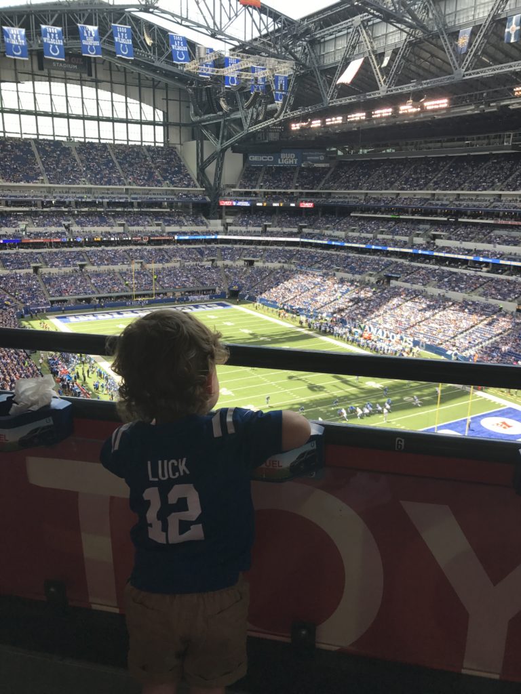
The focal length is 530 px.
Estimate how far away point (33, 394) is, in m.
2.205
